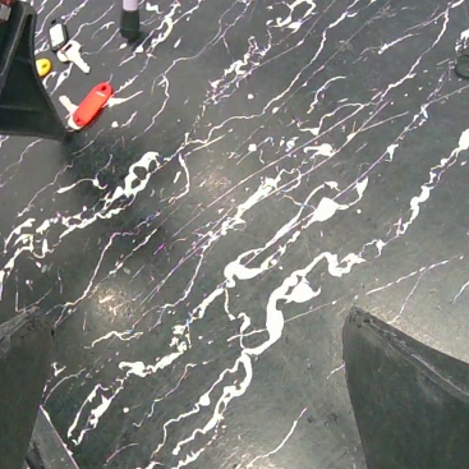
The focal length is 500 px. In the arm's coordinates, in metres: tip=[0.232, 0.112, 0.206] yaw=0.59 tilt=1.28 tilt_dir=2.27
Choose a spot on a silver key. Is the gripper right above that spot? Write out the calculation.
Silver key: pixel (69, 54)
Where the gripper would land: (303, 397)
Gap right in the image ≈ -0.208 m
Gap up in the image ≈ 0.344 m
Image right, in the arm's axes = (cos(yaw), sin(yaw)) = (cos(0.59), sin(0.59)) = (0.831, 0.556)
Image up, in the arm's axes = (-sin(yaw), cos(yaw)) = (-0.556, 0.831)
Move = gap right × image right + gap up × image up = -0.208 × (0.831, 0.556) + 0.344 × (-0.556, 0.831) = (-0.364, 0.170) m
New position = tip + move = (0.232, 0.112) + (-0.364, 0.170) = (-0.132, 0.282) m
Distance to move = √((-0.364)² + 0.170²) = 0.402 m
Lined up (within 0.02 m)? 0.402 ≥ 0.02, so no
